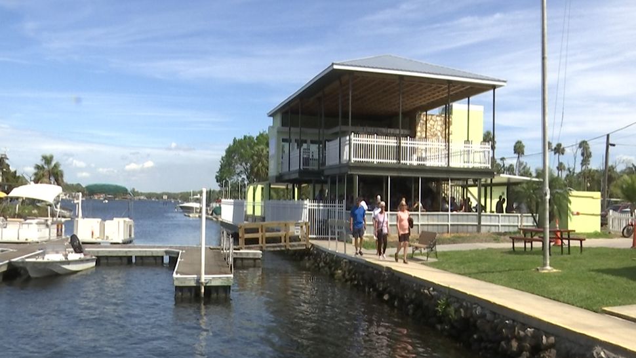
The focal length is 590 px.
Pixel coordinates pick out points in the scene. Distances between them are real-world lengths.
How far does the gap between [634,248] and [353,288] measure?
364 inches

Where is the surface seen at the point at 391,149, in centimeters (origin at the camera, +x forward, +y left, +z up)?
(2622, -329, 133)

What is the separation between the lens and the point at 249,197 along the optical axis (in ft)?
174

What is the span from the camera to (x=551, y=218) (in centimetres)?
2761

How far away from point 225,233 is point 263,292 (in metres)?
7.58

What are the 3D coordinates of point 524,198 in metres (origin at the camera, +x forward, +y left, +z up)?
(26.73, -9.38, -0.88)

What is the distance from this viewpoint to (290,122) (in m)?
37.3

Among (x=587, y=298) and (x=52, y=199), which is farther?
(x=52, y=199)

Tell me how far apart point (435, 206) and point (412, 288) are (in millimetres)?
16063

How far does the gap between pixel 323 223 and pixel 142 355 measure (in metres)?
16.8

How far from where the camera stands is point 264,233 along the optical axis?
2417 centimetres

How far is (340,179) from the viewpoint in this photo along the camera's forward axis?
33.7 metres

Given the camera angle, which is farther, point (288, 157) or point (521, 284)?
point (288, 157)

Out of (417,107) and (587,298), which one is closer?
(587,298)

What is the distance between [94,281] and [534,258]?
46.5 ft

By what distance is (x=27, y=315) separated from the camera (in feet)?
47.0

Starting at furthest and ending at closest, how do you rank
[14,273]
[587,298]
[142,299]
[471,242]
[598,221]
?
[598,221], [471,242], [14,273], [142,299], [587,298]

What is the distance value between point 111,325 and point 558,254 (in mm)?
12992

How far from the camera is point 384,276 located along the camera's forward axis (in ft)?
54.5

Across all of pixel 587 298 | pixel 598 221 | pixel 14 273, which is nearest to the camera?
pixel 587 298

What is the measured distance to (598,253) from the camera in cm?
1783

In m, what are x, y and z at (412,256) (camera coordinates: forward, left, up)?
(19.53, -3.13, -2.56)

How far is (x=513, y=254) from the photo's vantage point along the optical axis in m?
18.5
